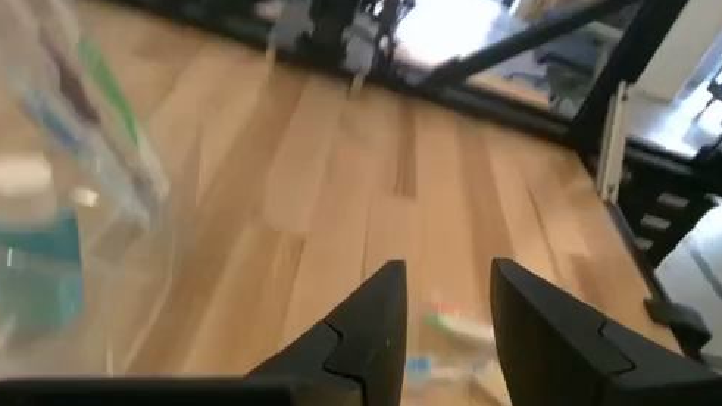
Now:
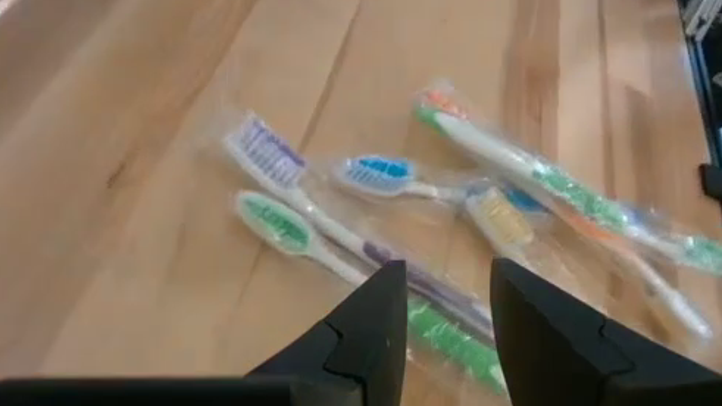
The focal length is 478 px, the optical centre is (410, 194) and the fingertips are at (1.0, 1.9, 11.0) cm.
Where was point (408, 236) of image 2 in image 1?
out of view
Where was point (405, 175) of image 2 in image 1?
[428, 367]
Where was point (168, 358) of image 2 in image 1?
out of view
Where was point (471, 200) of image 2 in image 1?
[477, 372]
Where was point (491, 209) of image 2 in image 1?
[492, 376]
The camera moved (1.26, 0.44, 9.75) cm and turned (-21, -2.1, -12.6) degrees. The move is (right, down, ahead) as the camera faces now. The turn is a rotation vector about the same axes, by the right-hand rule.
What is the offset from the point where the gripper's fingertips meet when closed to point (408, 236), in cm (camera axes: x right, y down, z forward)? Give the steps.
Same point in image 1: out of view, so can't triangulate
Depth ~ 20.2 cm
Right of the camera = (x - centre x) * depth / focal length = (408 - 410) * 20.2 / 478 = -0.1 cm
Down from the camera = (y - centre y) * depth / focal length = (236 - 194) * 20.2 / 478 = 1.8 cm
Offset = (right, down, depth) - fingertips = (-0.1, 1.8, 20.2) - (1.0, 1.9, 11.0) = (-1.1, -0.1, 9.2) cm
Would closing now pinch that exact spot? no
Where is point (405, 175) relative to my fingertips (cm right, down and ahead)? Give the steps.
Same point in image 1: (428, 367)
Lens distortion: small
With the camera's turn undone = (428, 367) rotated by (21, 2.1, 12.6) degrees = (427, 188)
Parallax in x = 427 - 405 = 22 px
Pixels from centre = 427 - 410 = 17 px
Depth = (focal length * move right - pixels from centre * move ahead) / parallax = (478 * 1.26 - 17 * 9.75) / 22 = (602.28 - 165.75) / 22 = 436.53 / 22 = 19.8 cm
Right of the camera = (x - centre x) * depth / focal length = (405 - 410) * 19.8 / 478 = -0.2 cm
Down from the camera = (y - centre y) * depth / focal length = (175 - 194) * 19.8 / 478 = -0.8 cm
Offset = (right, down, depth) - fingertips = (-0.2, -0.8, 19.8) - (1.0, 1.9, 11.0) = (-1.2, -2.7, 8.8) cm
Would closing now pinch that exact spot? no
